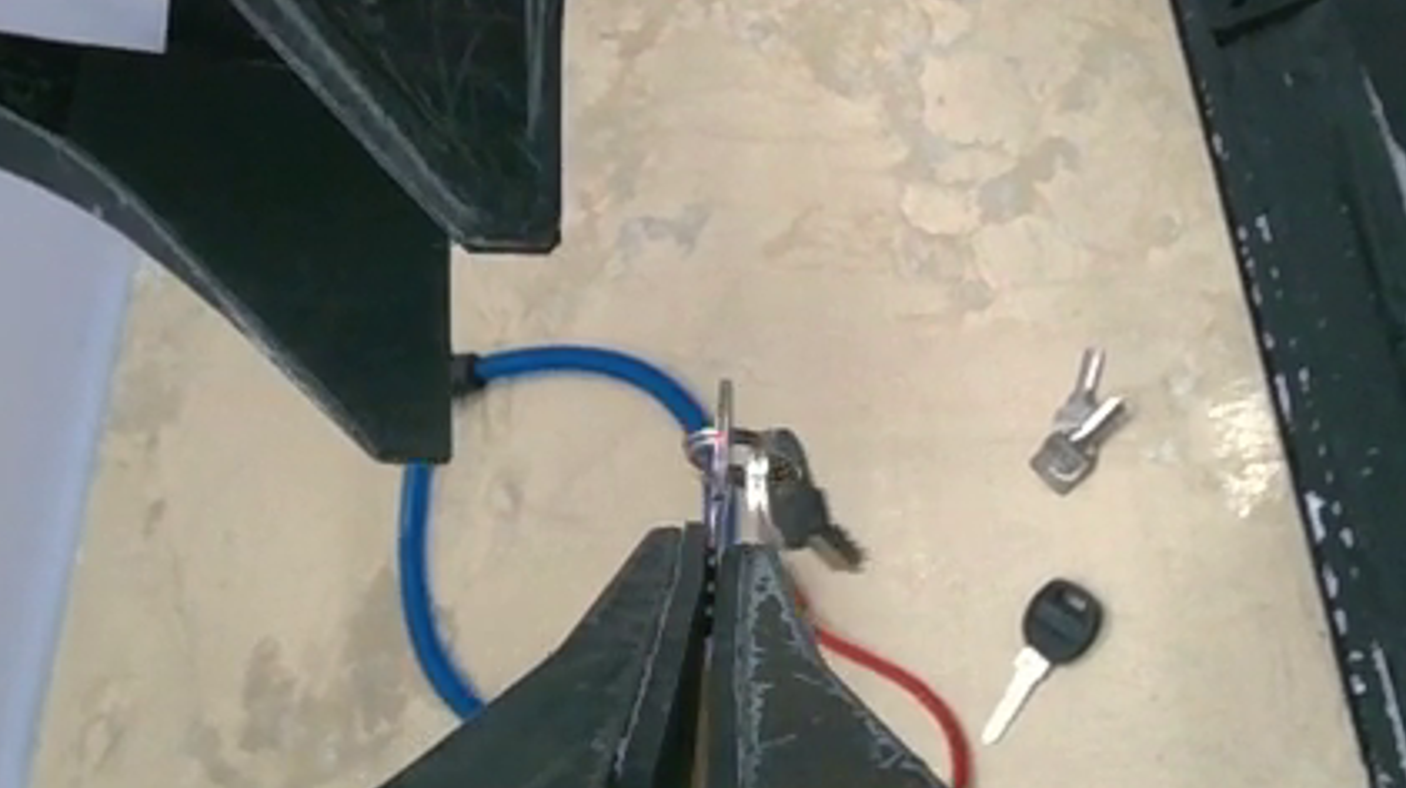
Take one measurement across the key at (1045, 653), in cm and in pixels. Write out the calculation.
Actual size ≈ 5.5 cm
Endpoints: (1010, 726), (1078, 588)
Size in the image = √((1078 - 1010)² + (726 - 588)²) = 154 px
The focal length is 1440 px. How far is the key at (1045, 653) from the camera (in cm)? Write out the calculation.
Distance from the camera = focal length · actual size / size in the image = 1440 · 5.5 / 154 = 51.4 cm
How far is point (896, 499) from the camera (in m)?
0.57
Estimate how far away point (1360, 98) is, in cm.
53.5
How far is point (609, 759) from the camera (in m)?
0.09
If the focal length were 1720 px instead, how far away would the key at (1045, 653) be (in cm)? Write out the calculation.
Distance from the camera = focal length · actual size / size in the image = 1720 · 5.5 / 154 = 61.4 cm
